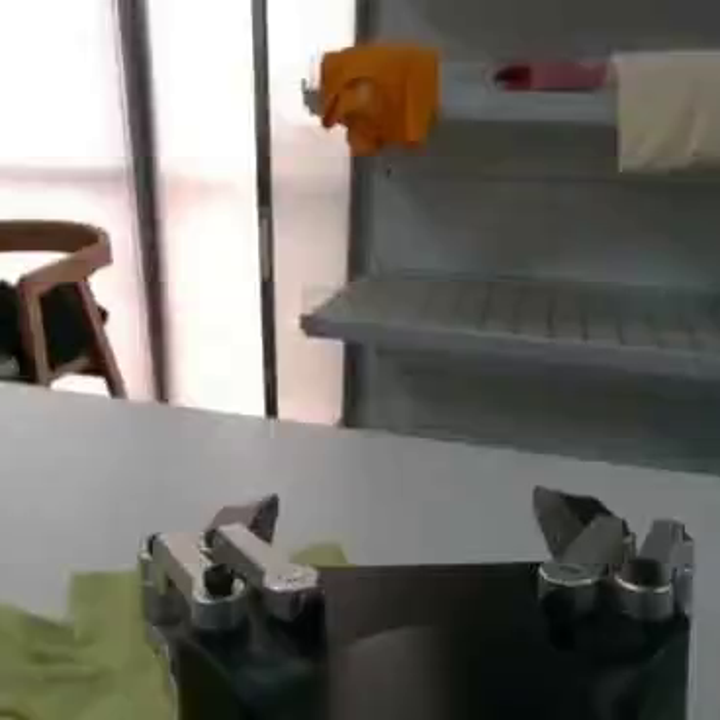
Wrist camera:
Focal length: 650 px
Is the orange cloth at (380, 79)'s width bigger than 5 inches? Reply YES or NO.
YES

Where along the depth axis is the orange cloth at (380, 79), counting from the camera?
37.2 inches

